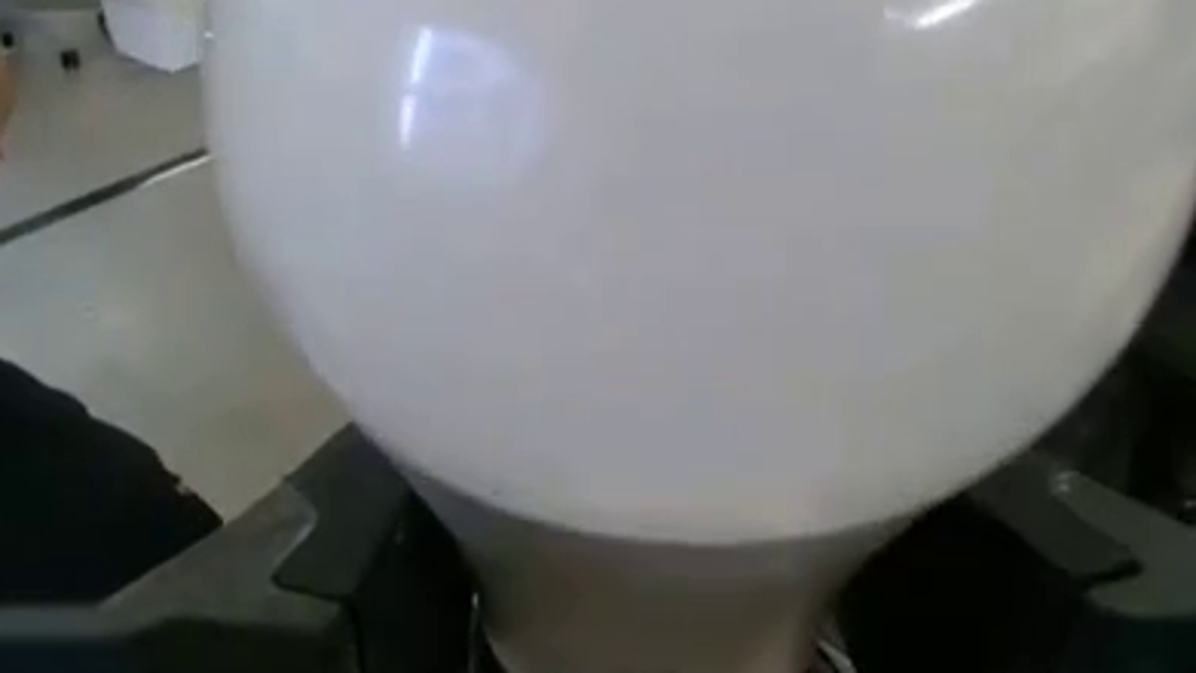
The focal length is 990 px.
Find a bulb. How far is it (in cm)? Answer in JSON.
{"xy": [720, 41], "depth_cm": 5.1}
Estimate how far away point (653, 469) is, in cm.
5.5
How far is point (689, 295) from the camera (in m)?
0.053
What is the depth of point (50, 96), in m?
3.128
